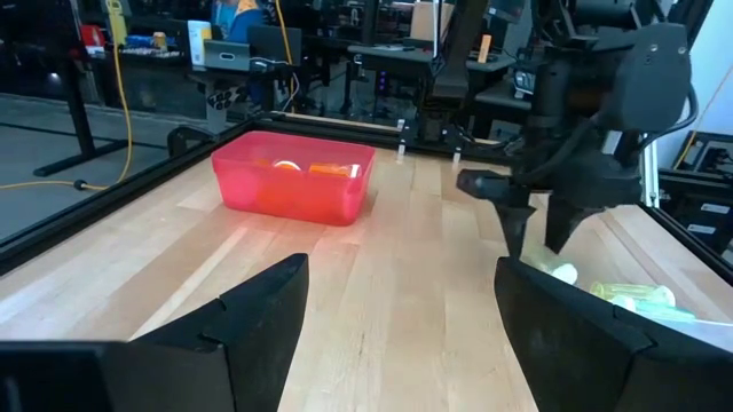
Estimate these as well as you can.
Determine the axial distance between the fingertips and the red bin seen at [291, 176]. Tell me briefly.
Answer: About 306 mm along the axis.
Does reaching the red bin mean moving the hand left or right? Tell me briefly.
Answer: left
